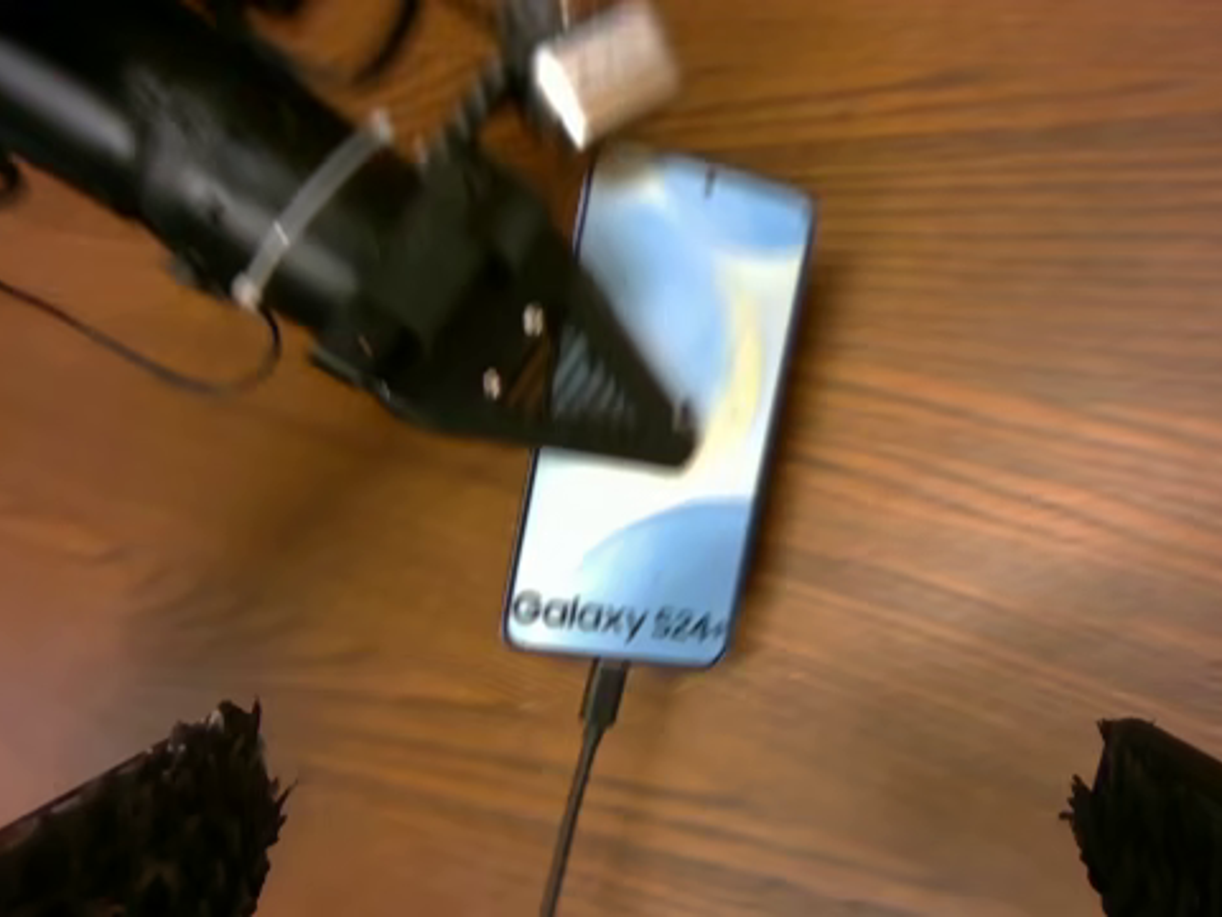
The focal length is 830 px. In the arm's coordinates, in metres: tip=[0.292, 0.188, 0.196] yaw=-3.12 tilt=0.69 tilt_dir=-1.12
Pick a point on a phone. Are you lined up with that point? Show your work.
Phone: at (696, 230)
Going straight down, the gripper lands at: (897, 661)
Error right in the image ≈ -0.044 m
Error up in the image ≈ 0.128 m
Image right, in the arm's axes = (cos(yaw), sin(yaw)) = (cos(-3.12), sin(-3.12)) = (-1.000, -0.022)
Image up, in the arm's axes = (-sin(yaw), cos(yaw)) = (0.022, -1.000)
Move = error right · image right + error up · image up = -0.044 · (-1.000, -0.022) + 0.128 · (0.022, -1.000) = (0.047, -0.127) m
Target = tip + move = (0.292, 0.188) + (0.047, -0.127) = (0.339, 0.061) m
Distance to move = √(0.047² + (-0.127)²) = 0.135 m
Lined up (within 0.02 m)? 0.135 ≥ 0.02, so no
